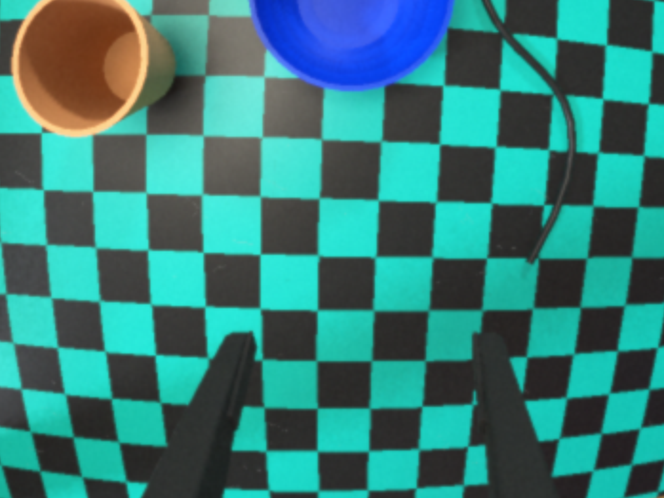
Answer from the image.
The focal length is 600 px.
[request] Depth-wise, which is further back, pixel (126, 398) or the cup at (88, 61)? Tell me briefly.
[reply] Pixel (126, 398) is farther.
[request] Give me the depth of pixel (381, 253). Tell me briefly.
[reply] Looks like 38.3cm.
[request] Pixel (463, 440) is how far from the camera? Tell me briefly.
[reply] Close to 42.2cm.
[request] I want to know how far pixel (126, 398) is from the cup at (88, 61). Tell me briefly.
[reply] Just about 22.7cm.
[request] Estimate how far from the lens pixel (465, 145) is. Tell me briefly.
[reply] It's about 36.6cm away.
[request] Tell me how far into the scene pixel (202, 137) sits, measured from the camera. Tell me briefly.
[reply] 36.1cm from the camera.
